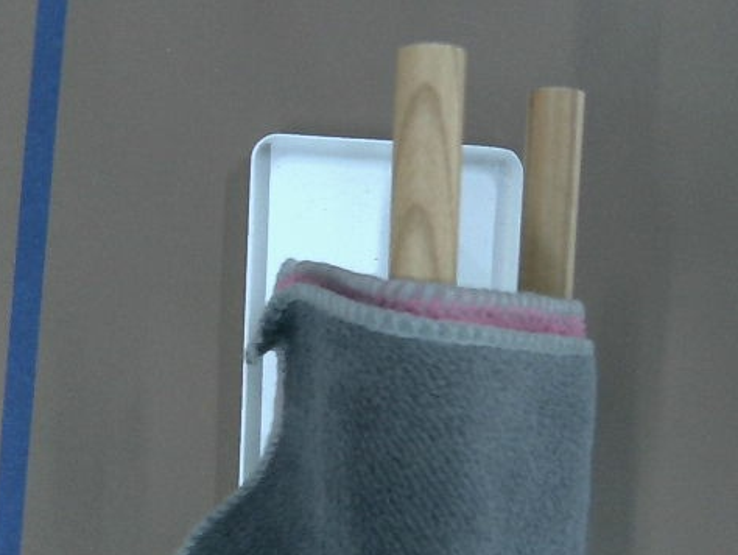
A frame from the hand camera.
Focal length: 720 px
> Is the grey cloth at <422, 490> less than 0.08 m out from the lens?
No
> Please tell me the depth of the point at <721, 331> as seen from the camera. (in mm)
309 mm
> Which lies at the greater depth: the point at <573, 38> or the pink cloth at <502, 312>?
The point at <573, 38>
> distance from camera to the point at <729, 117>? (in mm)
307 mm
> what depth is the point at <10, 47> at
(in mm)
258 mm
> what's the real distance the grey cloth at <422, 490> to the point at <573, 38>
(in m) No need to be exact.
0.22 m
